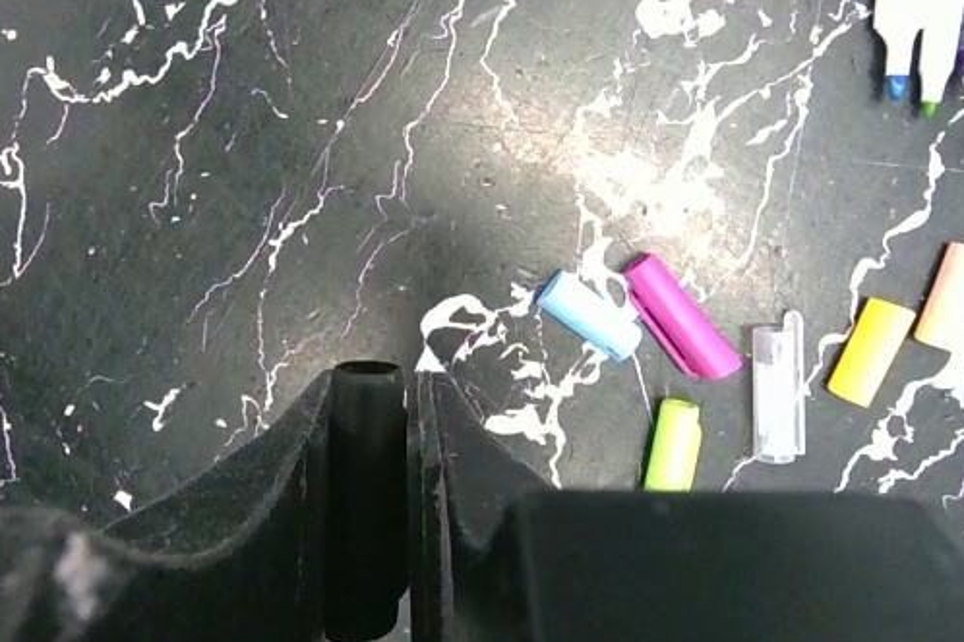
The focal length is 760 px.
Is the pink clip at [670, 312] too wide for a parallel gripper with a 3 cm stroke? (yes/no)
no
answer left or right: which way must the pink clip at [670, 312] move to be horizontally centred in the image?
left
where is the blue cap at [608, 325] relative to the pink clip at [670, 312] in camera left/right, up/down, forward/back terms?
1.7 cm to the left, then 0.4 cm down, then 0.3 cm forward
